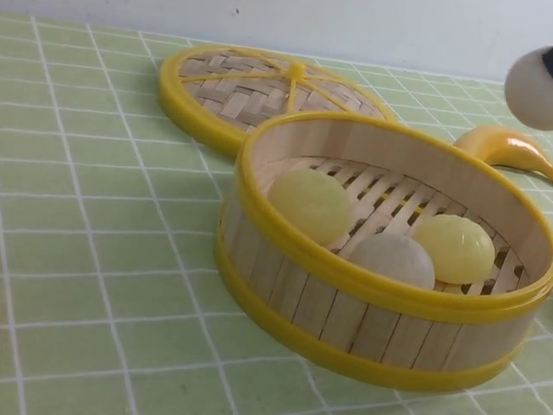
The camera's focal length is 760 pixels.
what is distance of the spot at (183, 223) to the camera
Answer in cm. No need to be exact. 51 cm.
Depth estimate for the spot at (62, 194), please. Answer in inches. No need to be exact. 20 in.
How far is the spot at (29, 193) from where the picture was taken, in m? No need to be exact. 0.50 m.
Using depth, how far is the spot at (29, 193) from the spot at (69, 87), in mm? 161 mm.
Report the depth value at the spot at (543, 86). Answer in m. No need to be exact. 0.49 m.
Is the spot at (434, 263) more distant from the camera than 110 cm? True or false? False.
